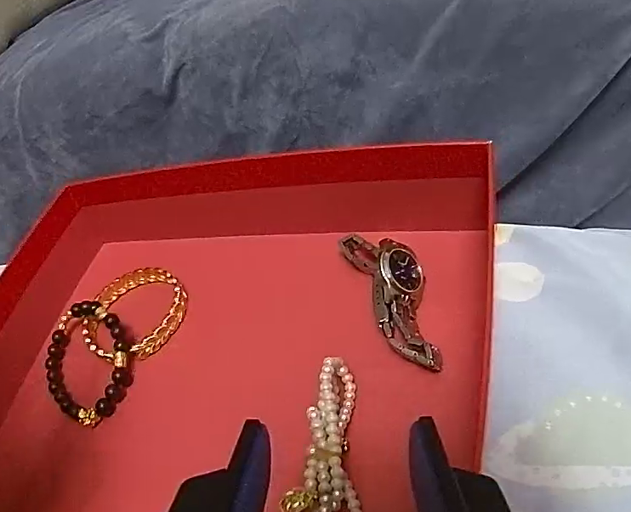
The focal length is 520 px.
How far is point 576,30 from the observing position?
1.717 ft

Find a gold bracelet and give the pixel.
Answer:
(146, 309)

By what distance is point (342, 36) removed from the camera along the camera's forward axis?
0.618 m

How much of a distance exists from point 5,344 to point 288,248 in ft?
0.528

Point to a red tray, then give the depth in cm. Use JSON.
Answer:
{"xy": [14, 508], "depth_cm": 19.5}

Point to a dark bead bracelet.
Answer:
(84, 368)

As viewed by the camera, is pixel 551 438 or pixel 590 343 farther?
pixel 590 343

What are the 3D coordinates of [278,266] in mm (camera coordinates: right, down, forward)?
(-18, 5, 256)

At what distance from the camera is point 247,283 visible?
0.254m

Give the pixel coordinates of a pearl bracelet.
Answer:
(332, 454)

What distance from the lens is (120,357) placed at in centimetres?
23.5

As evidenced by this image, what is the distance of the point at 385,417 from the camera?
0.185 meters

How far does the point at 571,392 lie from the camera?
0.547 feet

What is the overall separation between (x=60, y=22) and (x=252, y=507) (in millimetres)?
1062

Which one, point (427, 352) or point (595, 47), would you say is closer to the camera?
point (427, 352)

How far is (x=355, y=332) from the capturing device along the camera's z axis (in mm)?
215

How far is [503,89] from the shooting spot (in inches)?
23.06

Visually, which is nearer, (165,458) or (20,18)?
(165,458)

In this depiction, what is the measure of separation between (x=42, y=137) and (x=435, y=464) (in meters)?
0.920

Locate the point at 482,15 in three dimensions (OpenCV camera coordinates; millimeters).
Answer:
(194, -289, 553)

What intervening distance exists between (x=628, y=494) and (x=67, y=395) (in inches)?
9.67

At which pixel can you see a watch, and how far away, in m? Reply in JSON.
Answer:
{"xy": [395, 301], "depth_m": 0.208}
